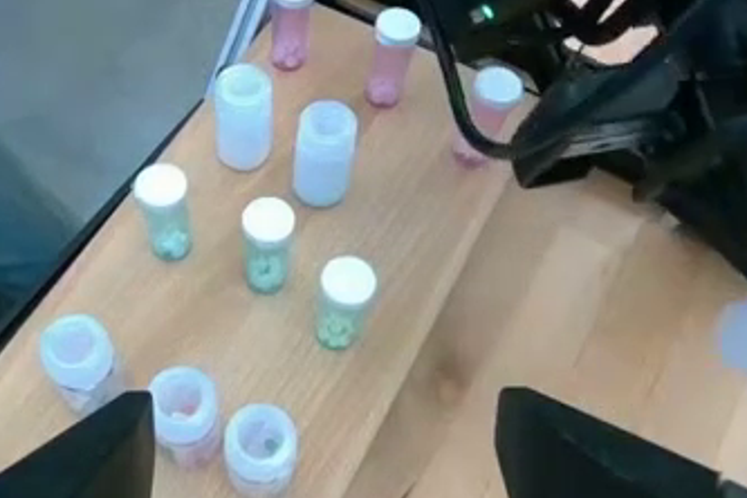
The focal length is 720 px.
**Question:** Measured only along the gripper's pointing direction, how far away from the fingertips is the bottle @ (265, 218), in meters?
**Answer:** roughly 0.264 meters

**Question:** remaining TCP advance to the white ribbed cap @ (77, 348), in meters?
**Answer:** roughly 0.220 meters

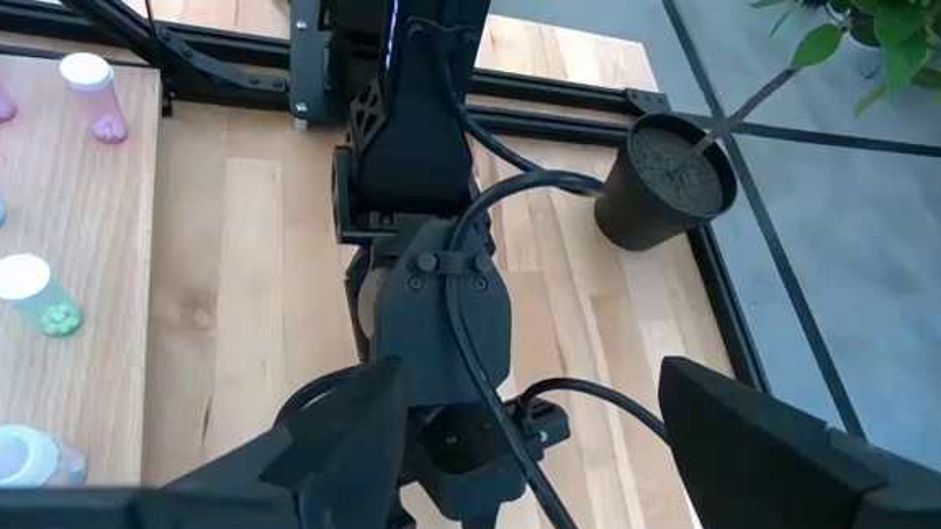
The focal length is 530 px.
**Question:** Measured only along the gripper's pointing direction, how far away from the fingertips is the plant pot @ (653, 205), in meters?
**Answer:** roughly 0.389 meters

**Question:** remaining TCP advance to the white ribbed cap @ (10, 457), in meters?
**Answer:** roughly 0.103 meters

